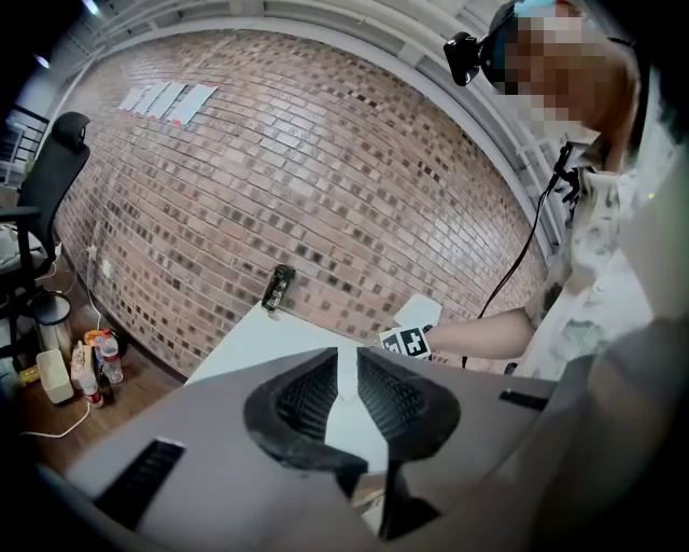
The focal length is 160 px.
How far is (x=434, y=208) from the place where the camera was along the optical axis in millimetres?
846

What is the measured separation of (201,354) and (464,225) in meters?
1.759

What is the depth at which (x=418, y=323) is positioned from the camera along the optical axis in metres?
0.696

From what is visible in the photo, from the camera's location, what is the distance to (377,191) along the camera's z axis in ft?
2.478

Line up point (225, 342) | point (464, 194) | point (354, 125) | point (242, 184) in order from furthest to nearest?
point (464, 194) → point (354, 125) → point (242, 184) → point (225, 342)

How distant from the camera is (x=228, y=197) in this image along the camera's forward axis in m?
0.609

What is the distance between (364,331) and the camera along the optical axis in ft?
2.740

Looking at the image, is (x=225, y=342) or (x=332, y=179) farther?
(x=332, y=179)

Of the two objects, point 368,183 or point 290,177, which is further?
point 368,183

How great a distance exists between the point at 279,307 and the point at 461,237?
1.155 meters

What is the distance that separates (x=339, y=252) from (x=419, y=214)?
1.635ft

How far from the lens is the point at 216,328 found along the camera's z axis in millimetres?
665

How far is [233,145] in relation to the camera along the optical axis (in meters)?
0.569

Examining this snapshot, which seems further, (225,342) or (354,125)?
(354,125)

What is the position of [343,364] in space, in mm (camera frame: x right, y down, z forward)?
(-7, 343, 560)

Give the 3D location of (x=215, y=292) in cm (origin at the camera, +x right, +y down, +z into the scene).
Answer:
(-61.6, 9.2, 64.8)

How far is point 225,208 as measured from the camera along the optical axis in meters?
0.613

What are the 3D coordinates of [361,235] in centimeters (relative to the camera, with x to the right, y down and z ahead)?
(7.4, -18.1, 76.5)

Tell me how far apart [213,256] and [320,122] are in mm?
837

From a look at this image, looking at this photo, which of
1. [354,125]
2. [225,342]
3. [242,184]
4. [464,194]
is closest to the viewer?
[225,342]

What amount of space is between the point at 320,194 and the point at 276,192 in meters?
0.201

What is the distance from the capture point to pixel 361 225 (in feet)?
2.489

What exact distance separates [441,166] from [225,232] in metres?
1.268
